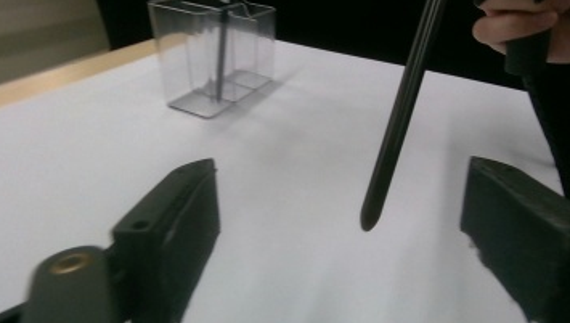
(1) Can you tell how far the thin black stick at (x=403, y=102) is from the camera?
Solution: Roughly 12.1 cm
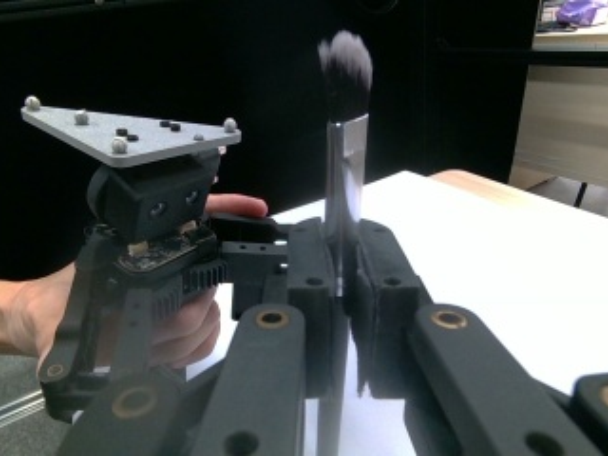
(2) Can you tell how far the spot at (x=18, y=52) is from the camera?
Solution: Roughly 80.7 cm
